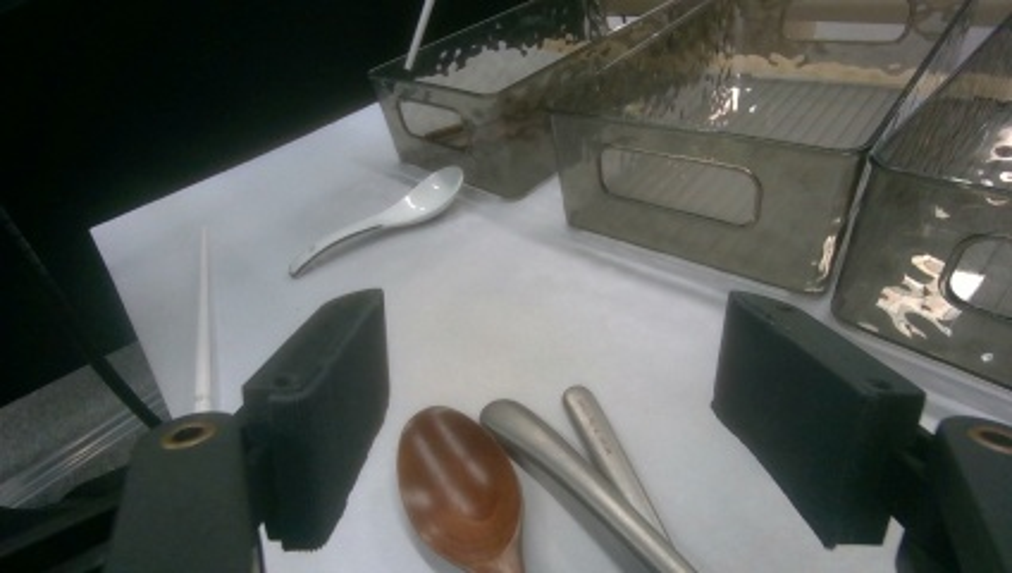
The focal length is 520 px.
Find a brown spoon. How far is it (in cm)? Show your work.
Pixel: (459, 483)
Edge pixels: (402, 491), (519, 488)
Apparent span = √((519 − 402)² + (491 − 488)²) = 117 px
Physical span ≈ 4.2 cm
Depth = focal length × physical span / apparent span = 520 × 4.2 / 117 = 18.7 cm
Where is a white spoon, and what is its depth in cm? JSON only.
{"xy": [426, 201], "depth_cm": 36.4}
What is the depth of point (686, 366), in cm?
22.9
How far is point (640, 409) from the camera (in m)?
0.217
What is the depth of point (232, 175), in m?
0.496
